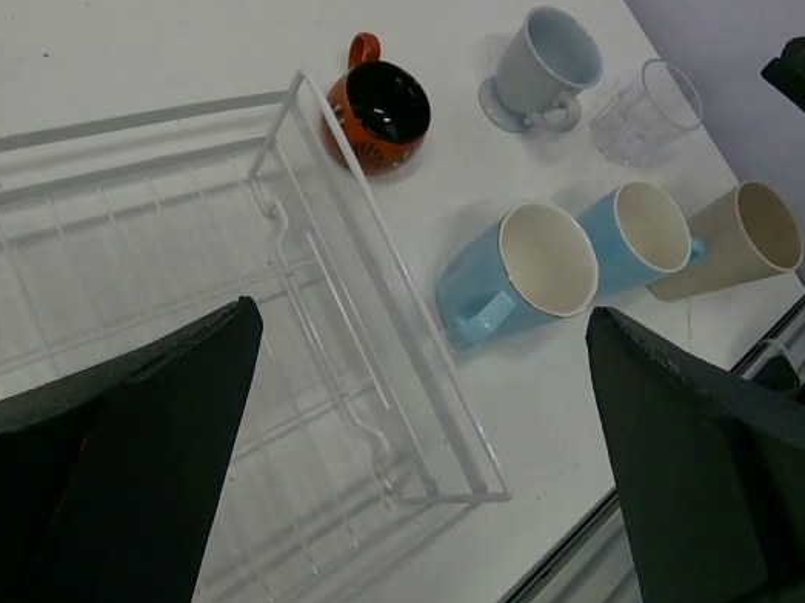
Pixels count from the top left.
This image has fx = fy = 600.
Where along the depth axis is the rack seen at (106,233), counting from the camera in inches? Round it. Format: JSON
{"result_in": 15}
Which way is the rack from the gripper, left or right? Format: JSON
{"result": "left"}
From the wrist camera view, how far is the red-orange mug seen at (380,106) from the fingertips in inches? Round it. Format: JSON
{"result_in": 15}
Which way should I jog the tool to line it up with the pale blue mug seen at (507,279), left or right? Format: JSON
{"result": "right"}
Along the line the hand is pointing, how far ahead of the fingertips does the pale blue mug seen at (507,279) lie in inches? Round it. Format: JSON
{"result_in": 6}
